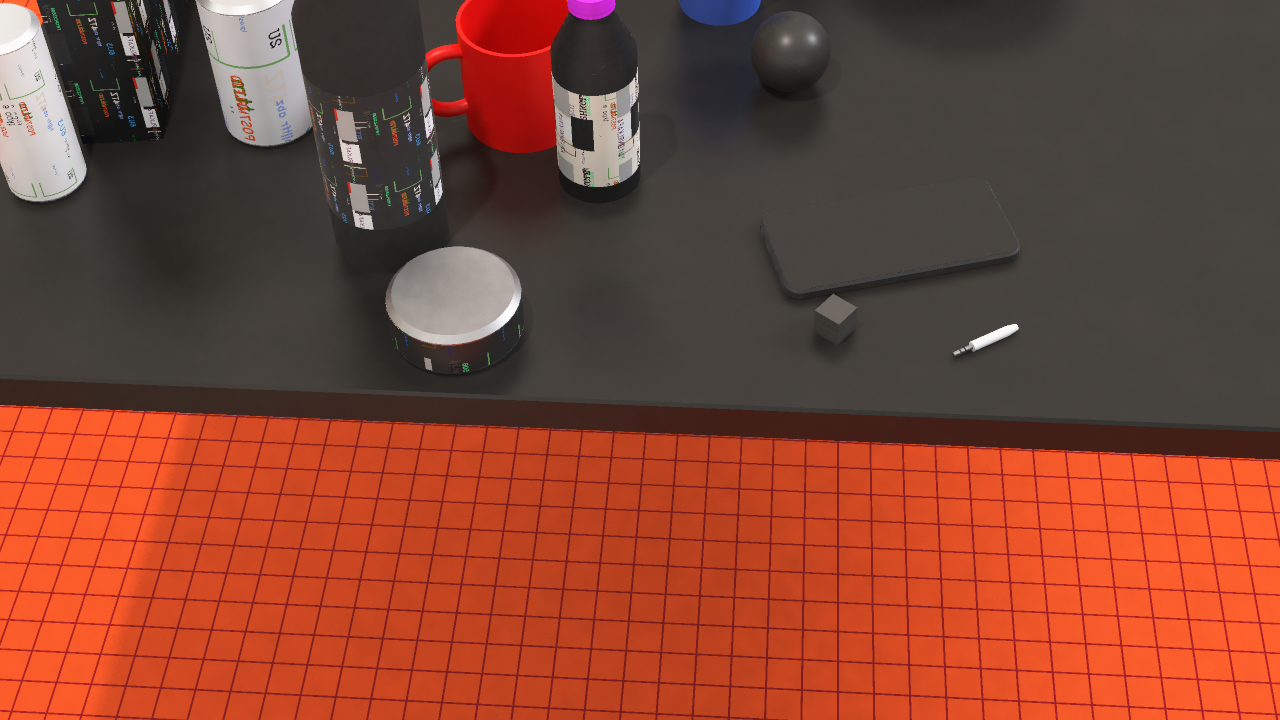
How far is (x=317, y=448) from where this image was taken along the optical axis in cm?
197.5

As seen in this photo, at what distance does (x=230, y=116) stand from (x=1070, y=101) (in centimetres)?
59.1

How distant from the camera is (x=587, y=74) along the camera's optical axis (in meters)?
1.177

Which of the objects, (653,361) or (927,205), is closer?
(653,361)

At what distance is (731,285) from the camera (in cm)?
120.5

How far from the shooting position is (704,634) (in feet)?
5.935

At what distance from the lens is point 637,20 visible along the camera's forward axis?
1.392m

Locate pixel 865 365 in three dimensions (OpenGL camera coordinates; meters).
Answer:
(0.140, -0.003, -1.157)

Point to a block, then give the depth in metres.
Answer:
[835, 319], 1.157 metres

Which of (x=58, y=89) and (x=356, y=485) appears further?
(x=356, y=485)

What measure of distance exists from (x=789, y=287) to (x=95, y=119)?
0.501 m

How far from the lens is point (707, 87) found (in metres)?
1.338

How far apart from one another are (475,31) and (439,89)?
2.60 inches

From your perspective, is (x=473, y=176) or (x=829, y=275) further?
(x=473, y=176)

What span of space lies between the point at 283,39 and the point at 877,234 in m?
0.417

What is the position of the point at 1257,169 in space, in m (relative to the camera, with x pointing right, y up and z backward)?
(0.422, 0.130, -1.269)

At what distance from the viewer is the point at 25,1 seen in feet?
8.221

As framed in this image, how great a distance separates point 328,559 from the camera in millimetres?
1878

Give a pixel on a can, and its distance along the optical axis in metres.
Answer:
(455, 309), 1.147 metres
